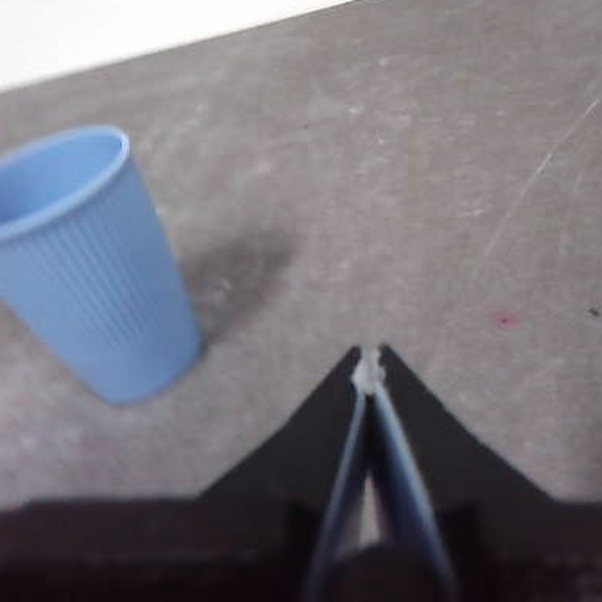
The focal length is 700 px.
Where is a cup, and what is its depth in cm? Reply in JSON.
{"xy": [77, 261], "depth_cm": 26.5}
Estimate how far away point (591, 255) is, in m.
0.318
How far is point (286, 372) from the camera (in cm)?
31.4
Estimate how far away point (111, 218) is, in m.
0.276
